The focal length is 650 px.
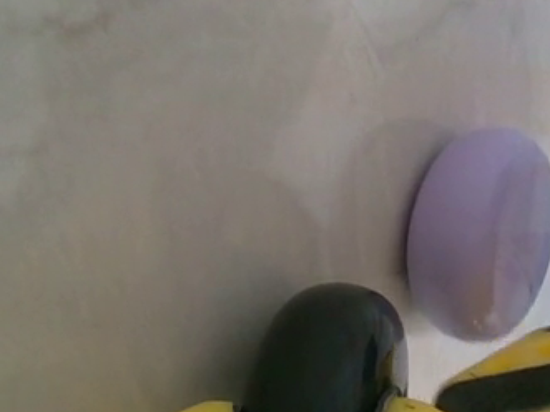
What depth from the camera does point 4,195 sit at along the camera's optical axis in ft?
0.247

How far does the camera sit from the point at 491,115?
166mm

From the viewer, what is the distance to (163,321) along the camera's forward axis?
0.317ft

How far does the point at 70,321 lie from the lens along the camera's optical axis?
0.085 meters

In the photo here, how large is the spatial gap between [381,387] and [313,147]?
0.044 meters

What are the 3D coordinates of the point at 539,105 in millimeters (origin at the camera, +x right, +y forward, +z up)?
(78, 189, 30)

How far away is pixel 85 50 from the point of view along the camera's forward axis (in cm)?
7.9

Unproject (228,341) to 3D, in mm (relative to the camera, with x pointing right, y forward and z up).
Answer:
(-7, 108, -22)

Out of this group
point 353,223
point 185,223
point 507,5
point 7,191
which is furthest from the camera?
point 507,5

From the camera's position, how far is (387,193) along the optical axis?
136 mm

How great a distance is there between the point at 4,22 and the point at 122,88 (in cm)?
1.7

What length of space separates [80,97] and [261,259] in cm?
4.3

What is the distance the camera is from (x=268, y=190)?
10.8 cm

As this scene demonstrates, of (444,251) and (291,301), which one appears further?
(444,251)

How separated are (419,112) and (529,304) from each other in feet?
0.177

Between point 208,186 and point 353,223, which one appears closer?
point 208,186

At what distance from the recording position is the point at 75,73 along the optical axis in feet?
0.260

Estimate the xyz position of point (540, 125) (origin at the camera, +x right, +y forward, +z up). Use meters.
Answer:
(0.080, 0.193, 0.024)

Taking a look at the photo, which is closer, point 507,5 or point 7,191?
point 7,191

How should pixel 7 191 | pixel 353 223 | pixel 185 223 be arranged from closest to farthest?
1. pixel 7 191
2. pixel 185 223
3. pixel 353 223

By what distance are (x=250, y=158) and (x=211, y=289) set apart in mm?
21

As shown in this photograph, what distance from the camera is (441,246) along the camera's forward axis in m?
0.132

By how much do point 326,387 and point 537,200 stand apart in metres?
0.084
